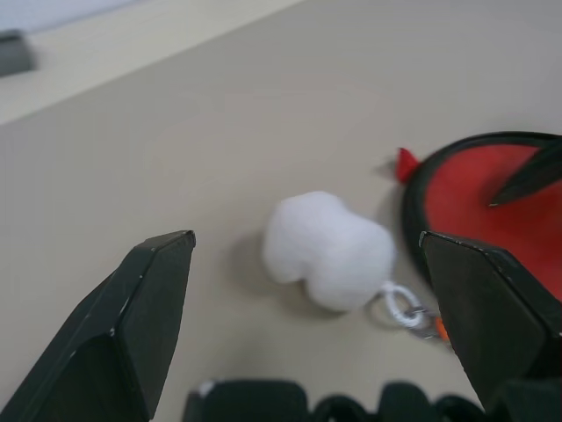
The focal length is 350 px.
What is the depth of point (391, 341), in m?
0.162
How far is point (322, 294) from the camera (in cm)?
17.1
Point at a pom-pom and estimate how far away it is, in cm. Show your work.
Location: (330, 250)
Endpoints: (270, 219), (386, 282)
Size in pixels = sqrt((386 - 270)**2 + (282 - 219)**2) = 132 px
Physical size ~ 6.8 cm
Depth = focal length * physical size / size in pixels = 350 * 6.8 / 132 = 18.0 cm
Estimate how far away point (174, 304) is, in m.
0.085
